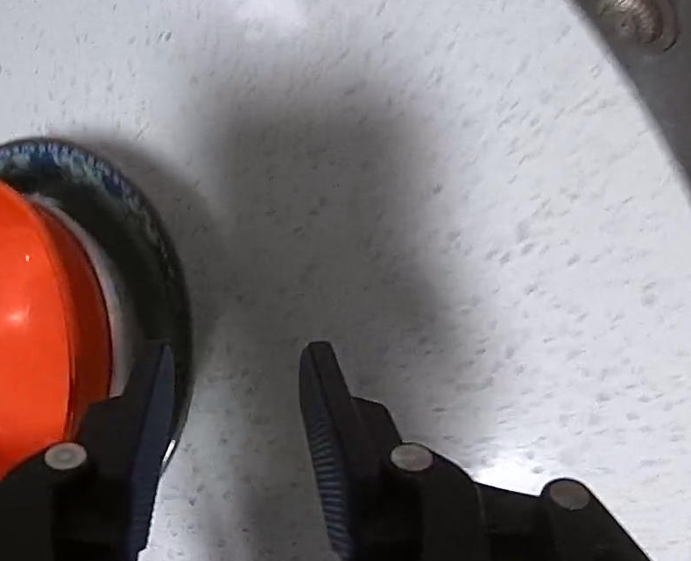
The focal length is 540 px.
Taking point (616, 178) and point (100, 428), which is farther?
point (616, 178)

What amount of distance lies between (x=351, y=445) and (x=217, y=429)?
0.111 meters

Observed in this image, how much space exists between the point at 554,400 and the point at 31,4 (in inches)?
12.65

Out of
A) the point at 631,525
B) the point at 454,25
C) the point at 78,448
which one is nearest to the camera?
the point at 78,448

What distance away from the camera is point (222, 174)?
20.3 centimetres

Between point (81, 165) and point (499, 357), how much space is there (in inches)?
6.15

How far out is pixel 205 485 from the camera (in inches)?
7.24

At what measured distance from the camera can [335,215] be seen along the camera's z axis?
0.195 m

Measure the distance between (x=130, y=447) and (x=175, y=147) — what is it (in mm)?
155

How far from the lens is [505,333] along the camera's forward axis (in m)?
0.180

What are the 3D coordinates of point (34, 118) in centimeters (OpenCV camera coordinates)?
(-15.0, -7.8, 22.2)

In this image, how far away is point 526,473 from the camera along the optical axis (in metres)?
0.172

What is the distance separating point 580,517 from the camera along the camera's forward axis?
0.243ft

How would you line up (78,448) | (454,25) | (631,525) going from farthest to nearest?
(454,25)
(631,525)
(78,448)

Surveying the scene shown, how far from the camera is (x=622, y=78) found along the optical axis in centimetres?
18.6

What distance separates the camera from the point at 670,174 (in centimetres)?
17.9

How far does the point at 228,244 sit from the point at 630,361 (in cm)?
15.5

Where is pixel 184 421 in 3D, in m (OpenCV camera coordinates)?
(-0.057, 0.053, 0.188)

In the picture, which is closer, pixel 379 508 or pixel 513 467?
pixel 379 508

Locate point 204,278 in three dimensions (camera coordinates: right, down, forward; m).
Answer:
(-0.053, 0.000, 0.197)

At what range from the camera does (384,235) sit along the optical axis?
0.628 ft

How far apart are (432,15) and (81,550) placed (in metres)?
0.215

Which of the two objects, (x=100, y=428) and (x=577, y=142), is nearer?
(x=100, y=428)
